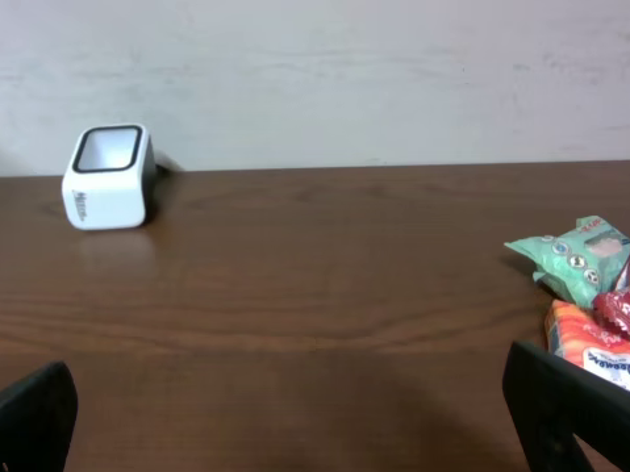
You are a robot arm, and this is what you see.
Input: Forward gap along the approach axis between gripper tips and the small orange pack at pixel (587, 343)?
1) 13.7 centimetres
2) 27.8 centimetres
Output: 1
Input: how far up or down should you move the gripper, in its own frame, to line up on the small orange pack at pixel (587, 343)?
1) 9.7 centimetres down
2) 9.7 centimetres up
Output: 1
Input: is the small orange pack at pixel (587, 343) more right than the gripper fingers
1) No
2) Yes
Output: 2
